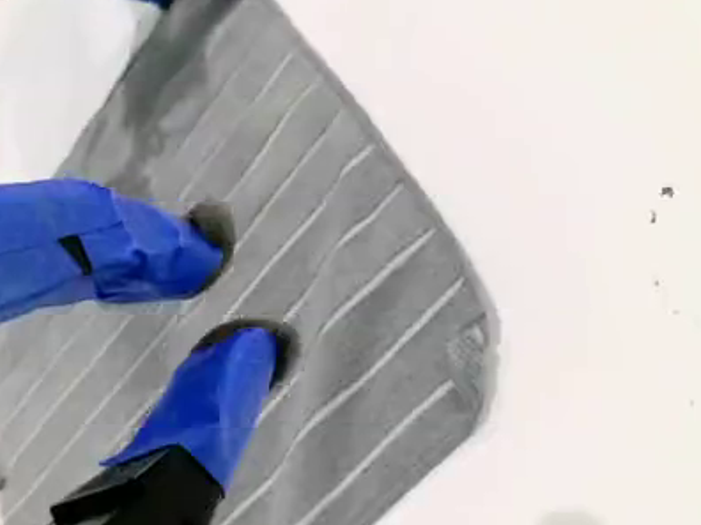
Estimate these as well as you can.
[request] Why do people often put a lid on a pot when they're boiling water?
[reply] A lid keeps the heat in, so the water boils faster.
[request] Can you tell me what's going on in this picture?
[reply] Two blue-wrapped gripper fingers are pressing on a grey cloth with pale stripes, which lies on a white surface.
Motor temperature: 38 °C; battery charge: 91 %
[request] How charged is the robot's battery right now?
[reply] 91 %
[request] If I'm looking through this camera, how far away is the towel at x=337, y=278? Use a full sentence.
[reply] From the viewpoint of this photo, the towel at x=337, y=278 is 298 millimetres away.
[request] From this vantage point, how far off is the point at x=385, y=322? Use a full sentence.
[reply] In this image, the depth of the point at x=385, y=322 is roughly 284 millimetres.
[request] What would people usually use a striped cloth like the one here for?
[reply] It's normally used for wiping or drying things.
